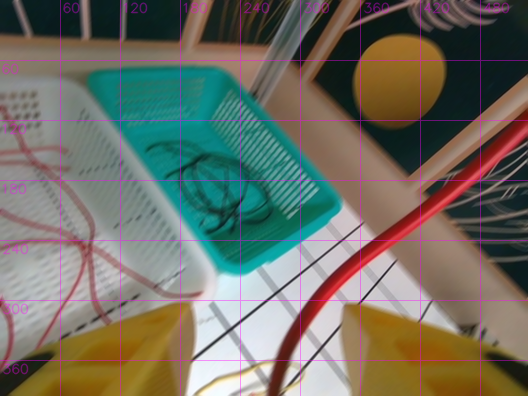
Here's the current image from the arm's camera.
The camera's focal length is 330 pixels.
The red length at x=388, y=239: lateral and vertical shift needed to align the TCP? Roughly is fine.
Slide 2 cm right and 3 cm up.
